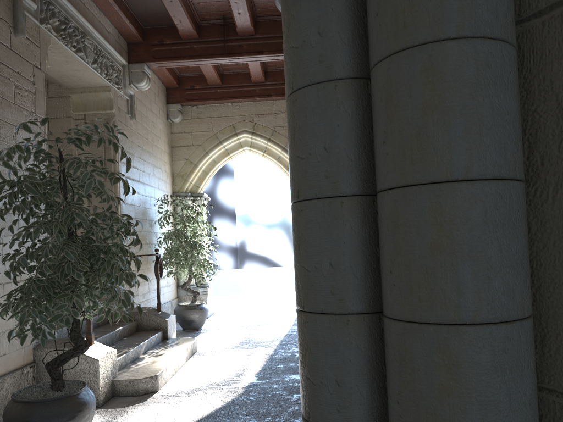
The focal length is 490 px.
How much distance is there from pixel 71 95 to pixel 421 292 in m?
4.63

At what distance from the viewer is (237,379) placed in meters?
3.52

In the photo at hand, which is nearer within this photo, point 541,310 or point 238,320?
point 541,310

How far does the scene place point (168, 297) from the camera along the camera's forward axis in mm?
6213

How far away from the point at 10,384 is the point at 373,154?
8.91 ft

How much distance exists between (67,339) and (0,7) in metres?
2.08

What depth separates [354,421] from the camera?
948 millimetres

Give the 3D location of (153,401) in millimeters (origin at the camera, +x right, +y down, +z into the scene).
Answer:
(-822, 1075, 3119)

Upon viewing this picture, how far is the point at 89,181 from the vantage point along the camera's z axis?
216 cm

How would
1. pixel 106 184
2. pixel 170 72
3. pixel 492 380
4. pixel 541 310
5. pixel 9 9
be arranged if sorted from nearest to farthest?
pixel 492 380
pixel 541 310
pixel 9 9
pixel 106 184
pixel 170 72

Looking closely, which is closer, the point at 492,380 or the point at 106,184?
the point at 492,380

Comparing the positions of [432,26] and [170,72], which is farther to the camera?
[170,72]

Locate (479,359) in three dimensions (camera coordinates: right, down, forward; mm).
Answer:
(316, 201, 779)

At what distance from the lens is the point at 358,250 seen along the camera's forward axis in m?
0.95

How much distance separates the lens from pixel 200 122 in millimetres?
6713

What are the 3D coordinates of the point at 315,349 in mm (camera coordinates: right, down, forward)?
(69, 235, 991)

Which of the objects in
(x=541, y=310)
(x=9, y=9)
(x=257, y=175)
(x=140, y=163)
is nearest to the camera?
(x=541, y=310)

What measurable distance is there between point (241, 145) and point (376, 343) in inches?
241

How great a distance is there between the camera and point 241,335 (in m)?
5.27

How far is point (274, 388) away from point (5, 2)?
2955 mm

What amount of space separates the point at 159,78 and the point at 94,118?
5.81ft

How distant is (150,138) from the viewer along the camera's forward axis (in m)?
5.79

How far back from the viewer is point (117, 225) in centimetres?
243
